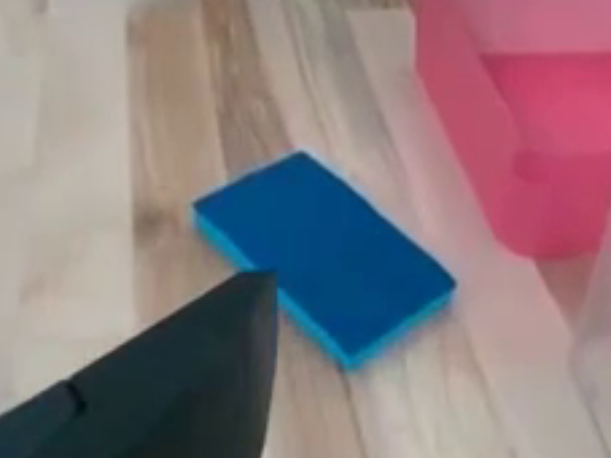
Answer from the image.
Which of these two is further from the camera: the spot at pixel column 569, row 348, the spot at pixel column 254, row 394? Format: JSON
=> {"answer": "spot at pixel column 569, row 348"}
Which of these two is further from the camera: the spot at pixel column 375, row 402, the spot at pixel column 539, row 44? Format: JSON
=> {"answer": "spot at pixel column 539, row 44"}
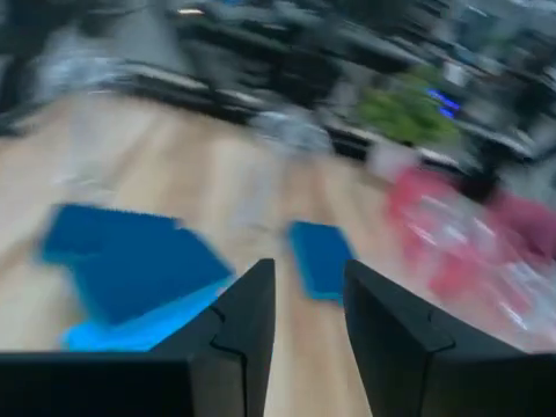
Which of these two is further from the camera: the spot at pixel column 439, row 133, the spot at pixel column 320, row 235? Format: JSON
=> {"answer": "spot at pixel column 439, row 133"}
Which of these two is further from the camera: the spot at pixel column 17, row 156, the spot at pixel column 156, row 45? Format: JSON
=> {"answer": "spot at pixel column 156, row 45"}
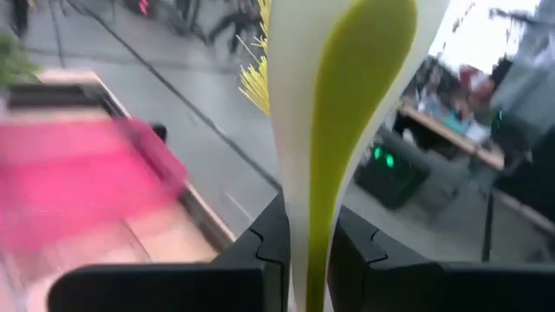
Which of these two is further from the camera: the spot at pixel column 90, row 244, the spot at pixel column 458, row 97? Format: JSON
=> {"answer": "spot at pixel column 458, row 97"}
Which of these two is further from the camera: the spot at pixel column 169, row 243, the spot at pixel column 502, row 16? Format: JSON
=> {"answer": "spot at pixel column 502, row 16"}
